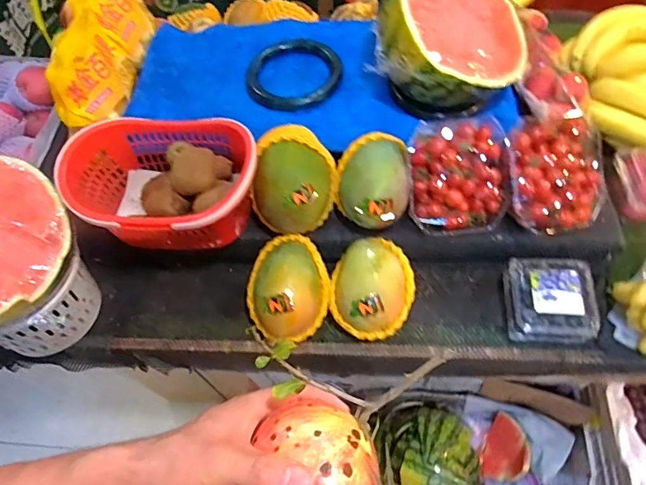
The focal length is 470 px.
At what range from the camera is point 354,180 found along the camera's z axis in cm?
65.9

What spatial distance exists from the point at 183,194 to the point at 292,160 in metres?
0.155

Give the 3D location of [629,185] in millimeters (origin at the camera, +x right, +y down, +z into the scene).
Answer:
(473, -88, 723)

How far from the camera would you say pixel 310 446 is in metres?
0.304

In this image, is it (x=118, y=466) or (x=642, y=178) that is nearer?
(x=118, y=466)

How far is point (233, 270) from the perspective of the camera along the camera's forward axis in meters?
0.767

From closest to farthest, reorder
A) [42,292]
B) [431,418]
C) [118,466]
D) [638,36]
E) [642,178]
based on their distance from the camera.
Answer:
[118,466] < [42,292] < [642,178] < [638,36] < [431,418]

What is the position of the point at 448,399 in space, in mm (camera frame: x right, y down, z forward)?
(330, 411, 1225)

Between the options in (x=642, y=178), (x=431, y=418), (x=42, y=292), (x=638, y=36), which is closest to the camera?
(x=42, y=292)

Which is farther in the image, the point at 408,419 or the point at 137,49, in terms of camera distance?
the point at 408,419

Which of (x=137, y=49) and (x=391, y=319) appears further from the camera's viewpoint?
(x=137, y=49)

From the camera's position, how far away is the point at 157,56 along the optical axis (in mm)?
816

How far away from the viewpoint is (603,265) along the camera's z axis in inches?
27.48

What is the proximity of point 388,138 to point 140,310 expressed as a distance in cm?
48.0

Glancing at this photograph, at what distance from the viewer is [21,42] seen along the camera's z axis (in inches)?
75.87

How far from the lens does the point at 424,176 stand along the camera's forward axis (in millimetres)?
652

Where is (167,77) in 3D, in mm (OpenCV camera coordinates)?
(-260, -276, 783)

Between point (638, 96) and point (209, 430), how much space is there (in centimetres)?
85.7

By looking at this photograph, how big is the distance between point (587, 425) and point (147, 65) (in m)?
1.201

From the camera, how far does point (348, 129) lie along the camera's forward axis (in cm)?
70.3

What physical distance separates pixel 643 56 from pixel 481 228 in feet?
1.551

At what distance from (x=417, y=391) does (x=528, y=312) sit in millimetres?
680

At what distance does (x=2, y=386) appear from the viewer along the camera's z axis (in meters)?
1.626
